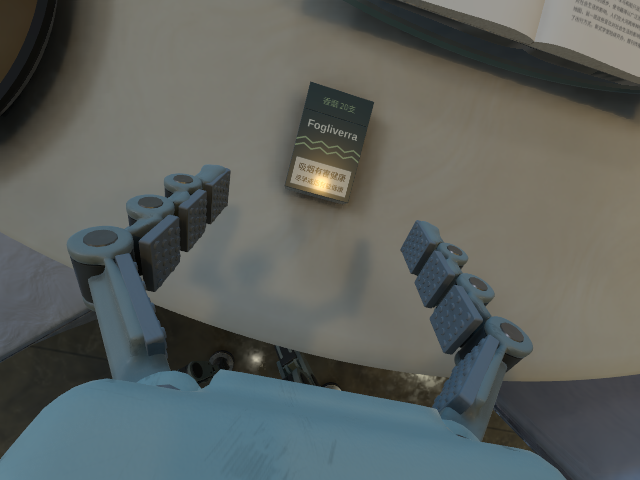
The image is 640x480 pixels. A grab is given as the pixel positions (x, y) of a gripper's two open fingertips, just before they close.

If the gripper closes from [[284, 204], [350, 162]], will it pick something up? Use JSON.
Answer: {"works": false, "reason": "finger_hits_object"}

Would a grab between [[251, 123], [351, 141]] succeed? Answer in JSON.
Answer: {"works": false, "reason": "finger_hits_object"}

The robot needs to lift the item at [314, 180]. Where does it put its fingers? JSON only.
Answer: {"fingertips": [[284, 136], [367, 161]]}

